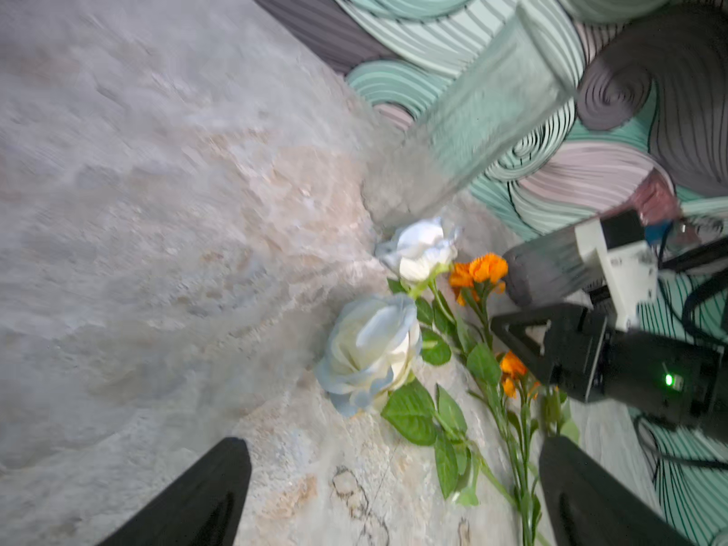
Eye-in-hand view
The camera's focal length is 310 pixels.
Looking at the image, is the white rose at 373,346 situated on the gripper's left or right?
That's left.
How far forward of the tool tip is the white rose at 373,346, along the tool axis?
10cm along the approach axis.
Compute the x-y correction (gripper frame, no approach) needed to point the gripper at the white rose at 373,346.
Shift 1cm to the left and 4cm down.
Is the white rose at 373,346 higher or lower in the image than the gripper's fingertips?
In the image, the white rose at 373,346 appears higher than the gripper's fingertips.
